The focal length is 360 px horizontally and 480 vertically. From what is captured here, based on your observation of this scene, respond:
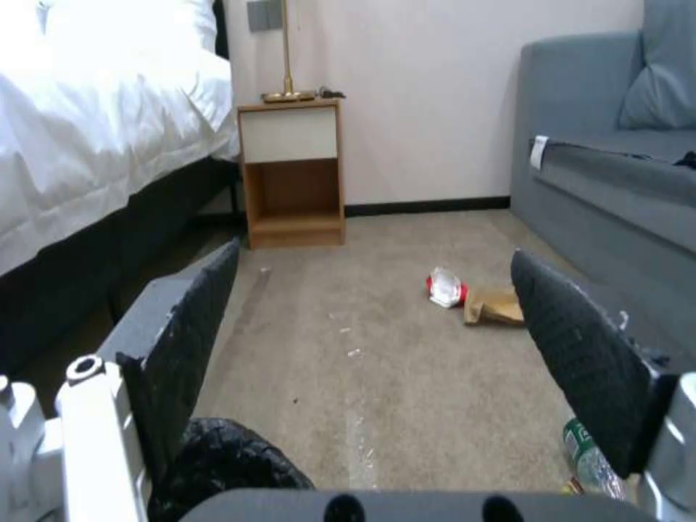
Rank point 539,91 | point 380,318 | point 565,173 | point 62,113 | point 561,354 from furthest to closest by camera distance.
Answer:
point 539,91
point 565,173
point 380,318
point 62,113
point 561,354

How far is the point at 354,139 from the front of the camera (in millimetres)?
1704

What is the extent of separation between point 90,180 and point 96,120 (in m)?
0.086

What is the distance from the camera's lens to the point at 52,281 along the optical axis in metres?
0.591

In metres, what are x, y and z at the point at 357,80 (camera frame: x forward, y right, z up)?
(1.641, 0.046, 0.622)

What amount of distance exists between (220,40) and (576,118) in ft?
5.110

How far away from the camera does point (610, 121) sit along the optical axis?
1472mm

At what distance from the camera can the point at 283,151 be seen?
1386 mm

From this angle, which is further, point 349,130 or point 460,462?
point 349,130

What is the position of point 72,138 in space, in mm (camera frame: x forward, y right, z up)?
(574, -449, 149)

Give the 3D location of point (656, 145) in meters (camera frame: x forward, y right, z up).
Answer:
(1.038, 0.916, 0.254)

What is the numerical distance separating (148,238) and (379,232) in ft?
3.124

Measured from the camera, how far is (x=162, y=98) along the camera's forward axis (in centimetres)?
89.2

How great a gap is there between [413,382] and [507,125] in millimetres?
1269

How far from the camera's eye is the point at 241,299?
3.763ft

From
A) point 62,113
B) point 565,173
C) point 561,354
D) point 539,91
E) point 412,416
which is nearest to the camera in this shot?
point 561,354

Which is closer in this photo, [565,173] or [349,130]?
[565,173]

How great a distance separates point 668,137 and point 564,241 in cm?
37.8

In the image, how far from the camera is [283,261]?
1.384 m

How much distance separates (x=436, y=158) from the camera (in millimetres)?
1718

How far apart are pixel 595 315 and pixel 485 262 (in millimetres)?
1274

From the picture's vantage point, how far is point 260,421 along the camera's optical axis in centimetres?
72.4

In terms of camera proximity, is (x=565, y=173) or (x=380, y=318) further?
(x=565, y=173)
